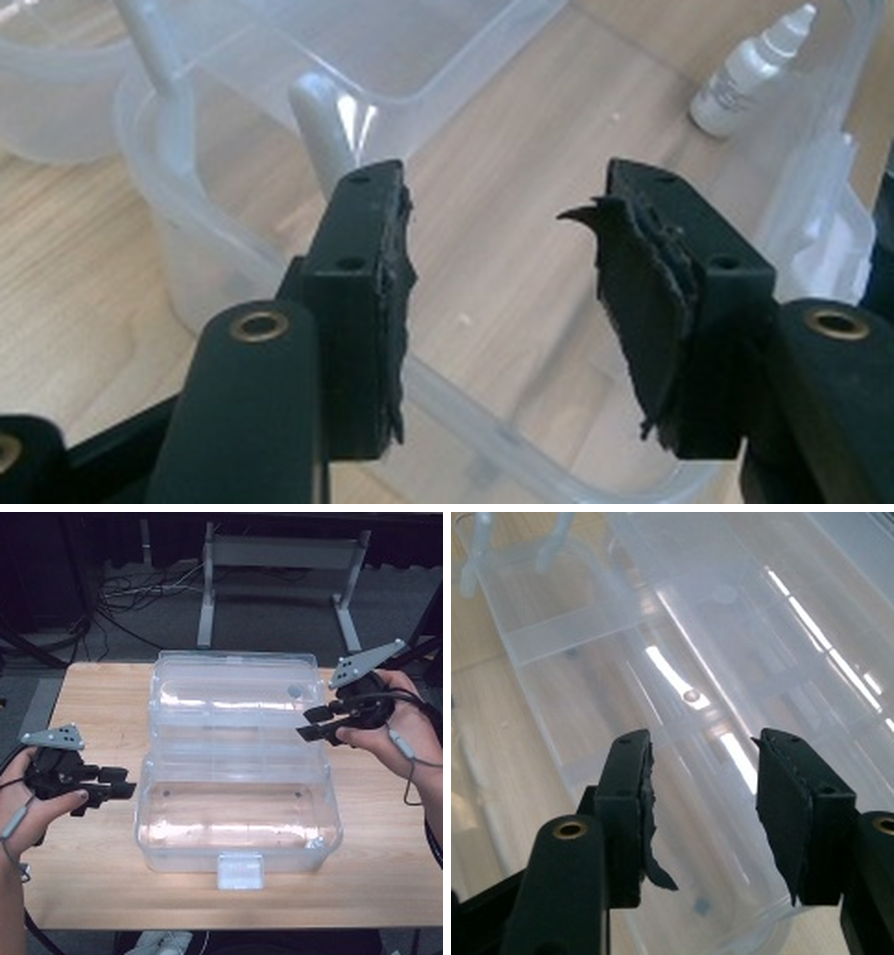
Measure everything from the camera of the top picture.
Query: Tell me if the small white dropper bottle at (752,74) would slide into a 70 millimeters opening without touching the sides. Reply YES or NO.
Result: YES
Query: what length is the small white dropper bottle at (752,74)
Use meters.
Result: It's about 0.082 meters long.
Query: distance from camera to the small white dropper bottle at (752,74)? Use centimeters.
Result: Close to 35.7 centimeters.
